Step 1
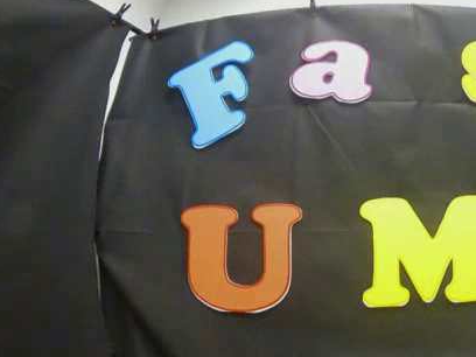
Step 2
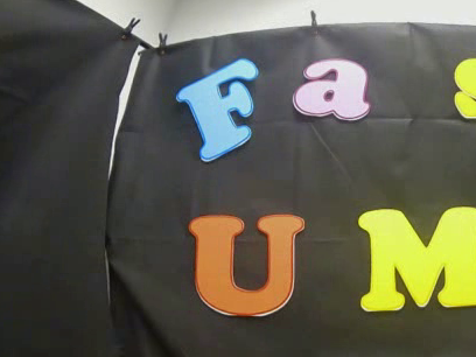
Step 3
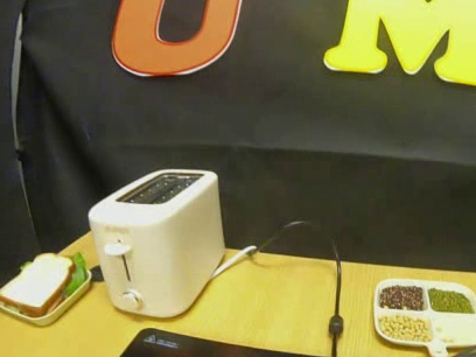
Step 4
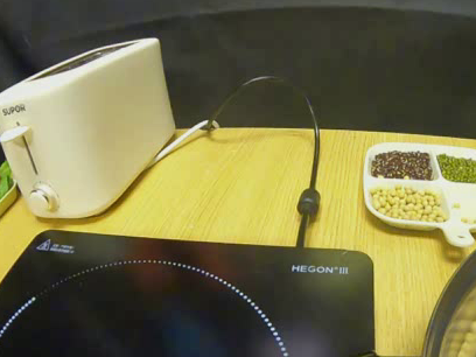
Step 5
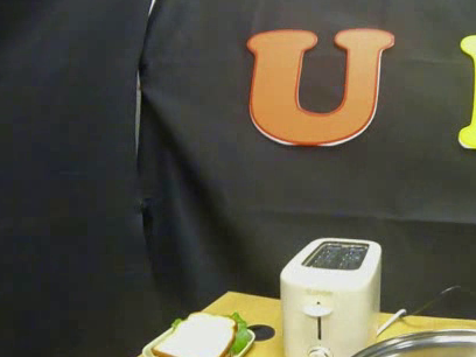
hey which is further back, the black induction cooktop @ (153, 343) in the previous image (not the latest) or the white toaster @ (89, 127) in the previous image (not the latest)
the white toaster

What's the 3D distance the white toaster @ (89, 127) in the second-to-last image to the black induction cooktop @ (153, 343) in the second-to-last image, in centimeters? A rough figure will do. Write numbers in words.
twenty-four centimetres

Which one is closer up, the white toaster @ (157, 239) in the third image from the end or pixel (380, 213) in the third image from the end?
the white toaster @ (157, 239) in the third image from the end

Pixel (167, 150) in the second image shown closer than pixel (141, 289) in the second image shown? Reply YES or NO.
NO

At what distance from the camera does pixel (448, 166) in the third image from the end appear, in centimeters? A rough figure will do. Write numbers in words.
sixty centimetres

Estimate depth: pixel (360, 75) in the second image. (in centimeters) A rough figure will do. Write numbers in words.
one hundred ten centimetres

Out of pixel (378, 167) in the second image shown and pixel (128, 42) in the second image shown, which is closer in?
pixel (378, 167) in the second image shown

